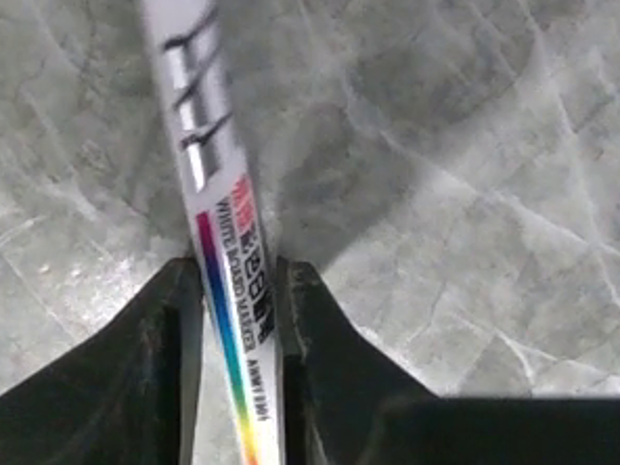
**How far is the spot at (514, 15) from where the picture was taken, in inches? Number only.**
5.2

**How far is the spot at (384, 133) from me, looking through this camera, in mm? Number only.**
140

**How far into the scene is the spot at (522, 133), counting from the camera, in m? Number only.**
0.142

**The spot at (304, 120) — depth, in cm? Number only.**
13.8

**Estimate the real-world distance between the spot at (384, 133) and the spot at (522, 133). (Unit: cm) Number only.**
2.2

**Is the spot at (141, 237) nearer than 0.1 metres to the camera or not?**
no

